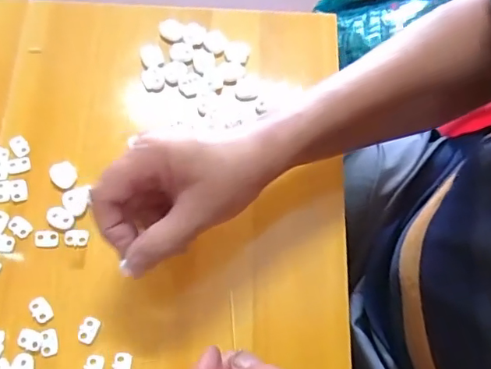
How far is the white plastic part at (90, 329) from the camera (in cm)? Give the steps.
Edge pixels: (93, 317), (83, 344)
Physical size ≈ 2.2 cm
Size in pixels = √((93 - 83)² + (344 - 317)²) = 29 px
Focal length ≈ 490 px
Distance = focal length × physical size / size in pixels = 490 × 2.2 / 29 = 37.2 cm
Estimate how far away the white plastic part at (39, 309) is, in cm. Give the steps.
Edge pixels: (32, 300), (48, 321)
Physical size ≈ 2.1 cm
Size in pixels = √((48 - 32)² + (321 - 300)²) = 26 px
Distance = focal length × physical size / size in pixels = 490 × 2.1 / 26 = 39.6 cm
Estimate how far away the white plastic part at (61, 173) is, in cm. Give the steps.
Edge pixels: (63, 161), (63, 190)
Physical size ≈ 2.4 cm
Size in pixels = 190 - 161 = 29 px
Distance = focal length × physical size / size in pixels = 490 × 2.4 / 29 = 40.6 cm
